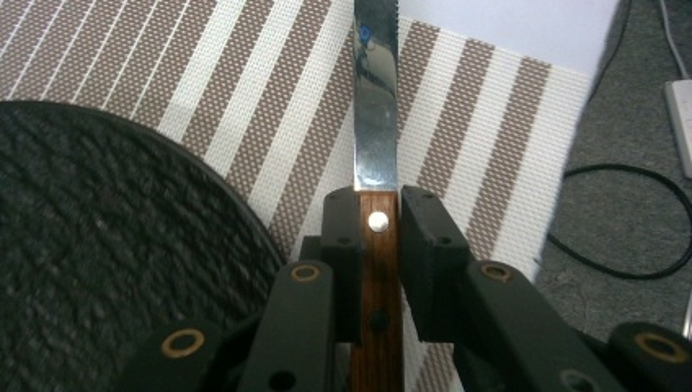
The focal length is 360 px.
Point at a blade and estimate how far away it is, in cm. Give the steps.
Position in the image: (376, 23)
Edges: (354, 95), (395, 95)
Apparent span = 395 - 354 = 41 px
Actual span: about 1.1 cm
Distance from the camera = focal length * actual span / apparent span = 360 * 1.1 / 41 = 9.7 cm
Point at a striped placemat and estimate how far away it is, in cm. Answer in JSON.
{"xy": [224, 71], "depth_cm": 14.1}
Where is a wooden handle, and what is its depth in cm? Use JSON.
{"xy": [377, 355], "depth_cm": 8.8}
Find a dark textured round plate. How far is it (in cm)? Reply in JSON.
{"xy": [137, 249], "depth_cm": 11.7}
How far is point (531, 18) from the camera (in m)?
0.141
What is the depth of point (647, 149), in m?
0.767
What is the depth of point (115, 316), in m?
0.117
